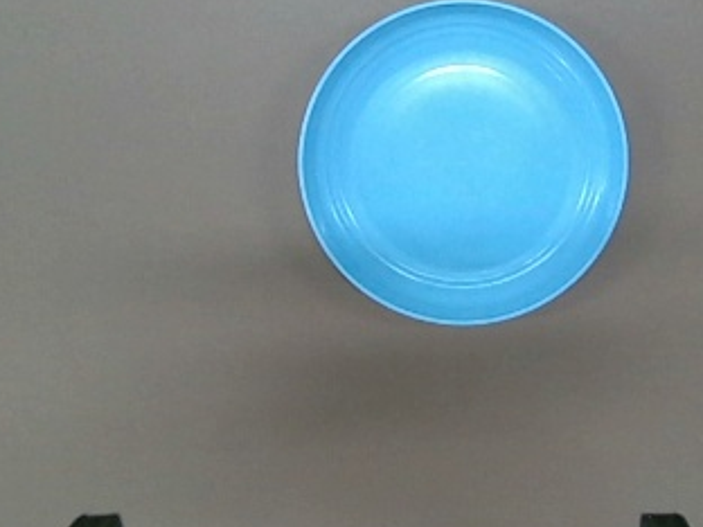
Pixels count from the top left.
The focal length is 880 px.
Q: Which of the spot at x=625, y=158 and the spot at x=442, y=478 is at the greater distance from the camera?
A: The spot at x=442, y=478.
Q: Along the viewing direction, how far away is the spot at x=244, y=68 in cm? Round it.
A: Roughly 54 cm.
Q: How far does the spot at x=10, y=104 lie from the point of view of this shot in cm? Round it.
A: Roughly 56 cm.
